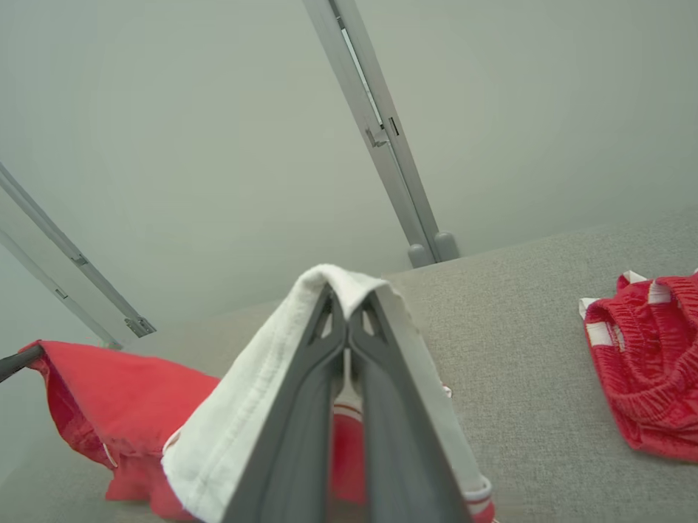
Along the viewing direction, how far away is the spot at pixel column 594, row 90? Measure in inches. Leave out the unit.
21.9
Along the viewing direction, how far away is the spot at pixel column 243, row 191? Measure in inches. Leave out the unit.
30.9
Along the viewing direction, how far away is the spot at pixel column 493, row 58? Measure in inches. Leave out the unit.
22.0
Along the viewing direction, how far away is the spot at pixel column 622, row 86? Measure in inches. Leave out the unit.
21.5
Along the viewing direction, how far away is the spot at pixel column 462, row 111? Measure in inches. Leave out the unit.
24.2
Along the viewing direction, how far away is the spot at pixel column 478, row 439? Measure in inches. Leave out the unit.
10.3
